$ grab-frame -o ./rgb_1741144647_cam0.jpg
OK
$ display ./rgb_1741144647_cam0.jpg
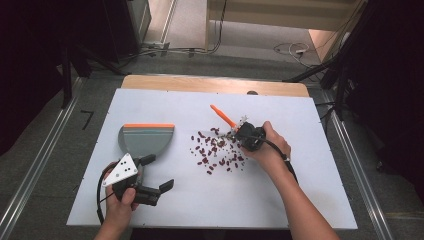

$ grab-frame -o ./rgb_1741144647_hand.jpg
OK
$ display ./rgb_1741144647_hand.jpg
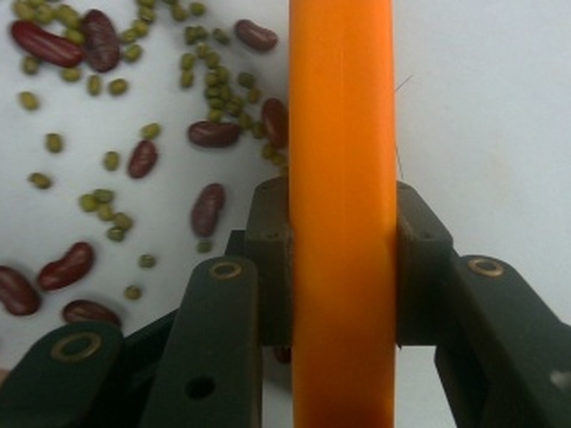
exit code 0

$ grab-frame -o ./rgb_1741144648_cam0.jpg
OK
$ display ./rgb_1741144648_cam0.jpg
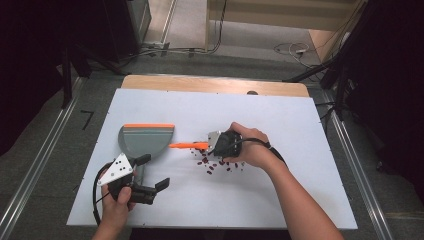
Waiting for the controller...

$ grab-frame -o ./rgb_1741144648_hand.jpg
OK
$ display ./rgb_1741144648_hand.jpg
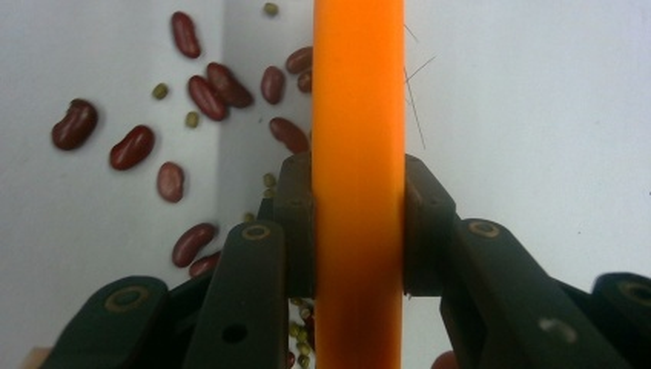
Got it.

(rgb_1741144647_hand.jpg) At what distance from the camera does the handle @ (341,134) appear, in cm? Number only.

6.8

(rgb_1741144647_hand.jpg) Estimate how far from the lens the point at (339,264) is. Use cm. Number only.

6.8

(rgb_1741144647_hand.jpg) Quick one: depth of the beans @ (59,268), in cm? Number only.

10.4

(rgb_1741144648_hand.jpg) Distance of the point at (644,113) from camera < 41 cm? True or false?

True

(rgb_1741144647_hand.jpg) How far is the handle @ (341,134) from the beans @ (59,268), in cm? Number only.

8.3

